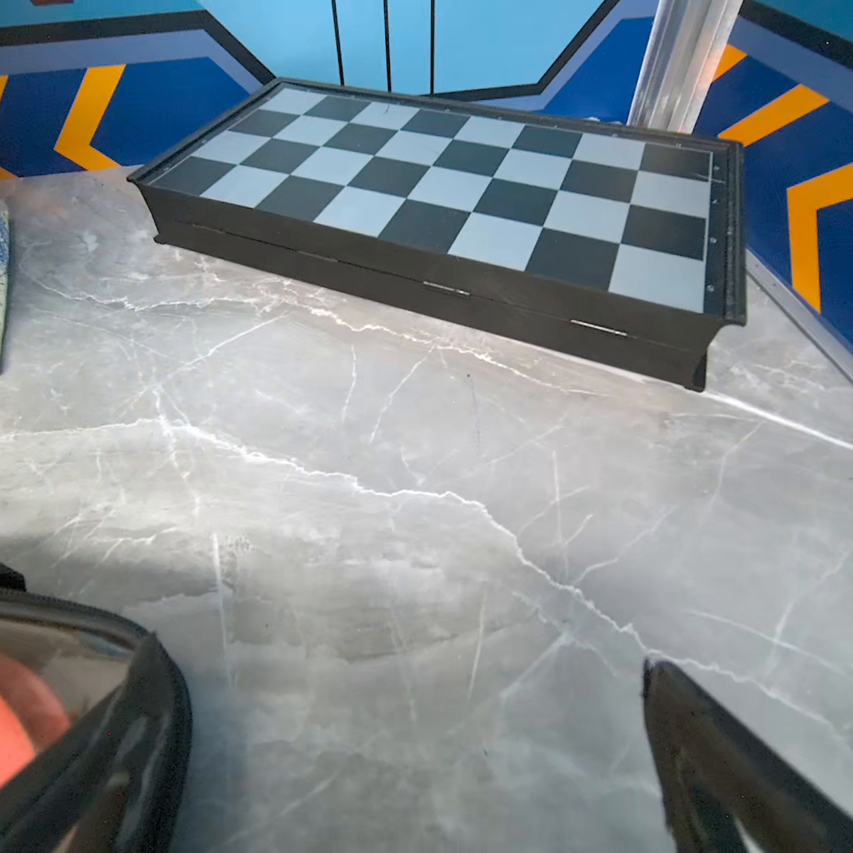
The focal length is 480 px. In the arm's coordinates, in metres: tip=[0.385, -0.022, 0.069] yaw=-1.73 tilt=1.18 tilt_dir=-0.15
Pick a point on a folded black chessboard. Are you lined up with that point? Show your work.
Folded black chessboard: at (447, 192)
Where the gripper would land if lowered straight down: (416, 745)
Gap right in the image ~ 0.019 m
Gap up in the image ~ 0.224 m
Image right, in the arm's axes = (cos(yaw), sin(yaw)) = (cos(-1.73), sin(-1.73)) = (-0.159, -0.987)
Image up, in the arm's axes = (-sin(yaw), cos(yaw)) = (0.987, -0.159)
Move = gap right * image right + gap up * image up = 0.019 * (-0.159, -0.987) + 0.224 * (0.987, -0.159) = (0.218, -0.054) m
Goal = tip + move = (0.385, -0.022) + (0.218, -0.054) = (0.603, -0.076) m
Distance to move = sqrt(0.218**2 + (-0.054)**2) = 0.225 m
Lined up (within 0.02 m)? 0.225 >= 0.02, so no
